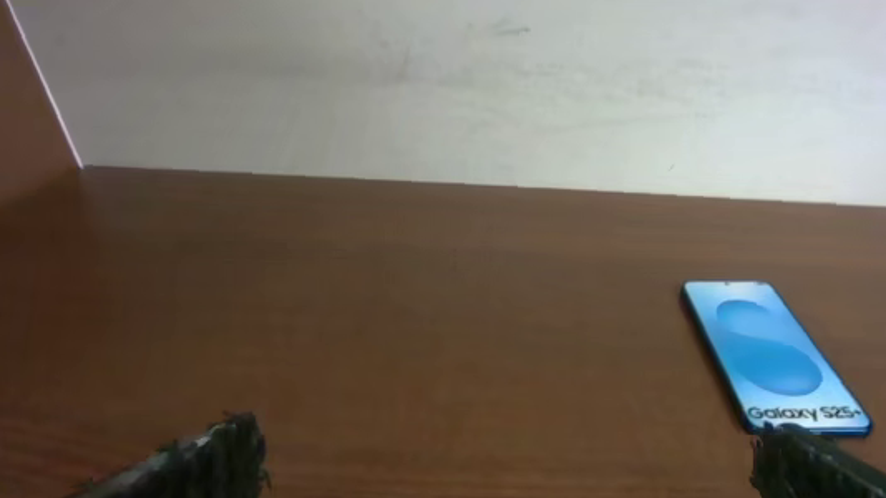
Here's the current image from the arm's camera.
[request] Looking down from my wrist, is the phone at (775, 356) off to my left?
A) Yes
B) No
[reply] B) No
[request] Would the phone at (775, 356) remain out ahead of the end effector after it moves 50 cm forward?
A) No
B) Yes
[reply] A) No
